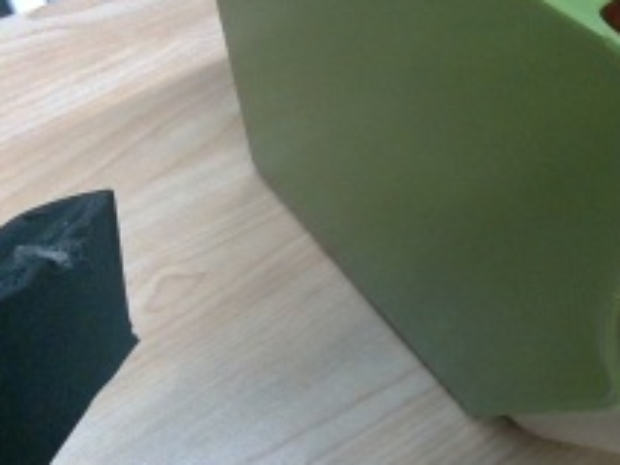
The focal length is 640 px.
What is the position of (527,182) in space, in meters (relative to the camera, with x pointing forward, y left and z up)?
(0.101, -0.036, 0.008)

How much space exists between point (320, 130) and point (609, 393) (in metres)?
0.100

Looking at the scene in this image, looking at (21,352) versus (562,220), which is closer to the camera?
(21,352)

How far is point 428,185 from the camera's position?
5.02 inches

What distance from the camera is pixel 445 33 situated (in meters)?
0.097

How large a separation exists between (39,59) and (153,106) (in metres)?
0.069

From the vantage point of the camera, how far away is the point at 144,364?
0.198 m

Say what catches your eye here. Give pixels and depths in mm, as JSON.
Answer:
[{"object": "green shell", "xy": [419, 141], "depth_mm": 121}]

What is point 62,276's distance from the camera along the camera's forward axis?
7.8 cm

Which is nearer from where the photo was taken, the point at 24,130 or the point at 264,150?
the point at 264,150

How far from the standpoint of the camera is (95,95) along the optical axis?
0.277m

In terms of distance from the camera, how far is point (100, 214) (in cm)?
8.6

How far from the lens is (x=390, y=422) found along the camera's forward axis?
18.0 cm

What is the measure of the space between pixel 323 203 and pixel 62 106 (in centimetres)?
14.0

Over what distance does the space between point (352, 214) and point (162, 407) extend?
0.256ft

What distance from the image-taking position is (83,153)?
0.255 m

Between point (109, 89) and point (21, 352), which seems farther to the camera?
point (109, 89)

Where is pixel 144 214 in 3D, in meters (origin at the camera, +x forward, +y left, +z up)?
(0.234, 0.059, 0.007)
